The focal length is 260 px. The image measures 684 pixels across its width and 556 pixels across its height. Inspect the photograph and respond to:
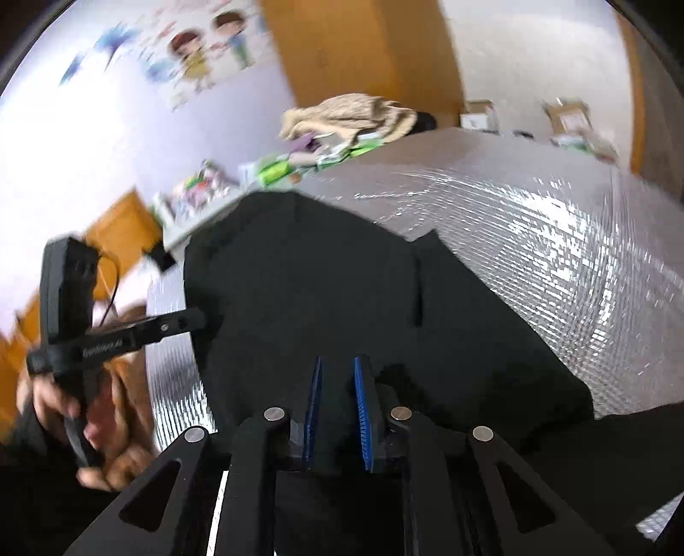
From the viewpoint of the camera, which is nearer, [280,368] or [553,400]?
[553,400]

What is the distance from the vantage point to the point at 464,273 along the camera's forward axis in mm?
165

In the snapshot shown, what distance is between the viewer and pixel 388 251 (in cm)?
19.8

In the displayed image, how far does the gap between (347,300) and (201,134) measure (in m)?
1.459

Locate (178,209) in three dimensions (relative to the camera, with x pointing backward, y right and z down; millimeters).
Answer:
(-1024, -754, -391)

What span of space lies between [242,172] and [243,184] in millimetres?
77

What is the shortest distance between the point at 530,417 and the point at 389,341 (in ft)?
0.303

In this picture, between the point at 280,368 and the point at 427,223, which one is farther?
the point at 427,223

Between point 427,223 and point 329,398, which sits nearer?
point 329,398

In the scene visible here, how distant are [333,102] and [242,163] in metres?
0.744

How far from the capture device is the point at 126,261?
94.3 cm

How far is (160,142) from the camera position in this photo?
96.6 centimetres

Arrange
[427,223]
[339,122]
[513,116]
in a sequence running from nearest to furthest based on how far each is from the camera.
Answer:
[427,223]
[339,122]
[513,116]

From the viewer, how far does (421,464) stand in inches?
2.15

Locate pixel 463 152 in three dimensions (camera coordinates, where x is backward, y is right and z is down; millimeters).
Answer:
(-347, 199, -227)

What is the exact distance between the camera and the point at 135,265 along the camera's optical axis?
0.980 metres

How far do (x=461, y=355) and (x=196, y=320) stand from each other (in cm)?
19.6

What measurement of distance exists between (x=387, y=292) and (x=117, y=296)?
4.017 feet

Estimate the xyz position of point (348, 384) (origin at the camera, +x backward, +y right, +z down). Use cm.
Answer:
(-14.2, 0.5, 5.1)

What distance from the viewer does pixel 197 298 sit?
0.238 meters

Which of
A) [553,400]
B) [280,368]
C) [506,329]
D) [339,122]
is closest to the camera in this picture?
[553,400]

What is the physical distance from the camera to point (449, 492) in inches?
1.73

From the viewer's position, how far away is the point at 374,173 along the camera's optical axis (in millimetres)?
368
